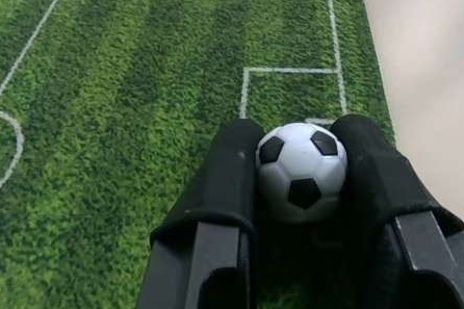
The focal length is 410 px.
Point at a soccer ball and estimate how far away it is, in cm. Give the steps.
Pixel: (301, 157)
Opposite edges: (298, 122), (306, 222)
Apparent size = √((306 - 298)² + (222 - 122)²) = 100 px
True size ≈ 2.0 cm
Distance = focal length × true size / apparent size = 410 × 2.0 / 100 = 8.2 cm
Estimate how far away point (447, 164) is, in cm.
11.2
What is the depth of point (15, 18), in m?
0.151
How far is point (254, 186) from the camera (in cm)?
7.3
